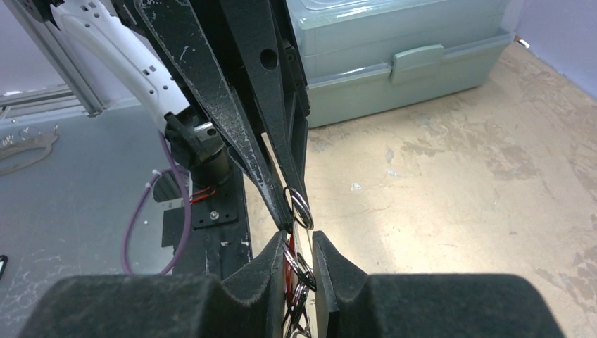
In this picture, how far from the camera is the spot at (41, 54)? Roughly is fine. Around 67 cm
What's the z-distance of the spot at (17, 206) from the camera? Roughly is fine. Around 51 cm
The spot at (466, 139) further away than the spot at (19, 125)? Return a boolean. False
The spot at (330, 191) is how far from the camera? Roughly is fine. Around 50 cm
how far between the spot at (165, 108) and the spot at (41, 54)
Roughly is fine. Around 52 cm
Pick the nearer of the spot at (350, 115) and the spot at (165, 108). The spot at (165, 108)
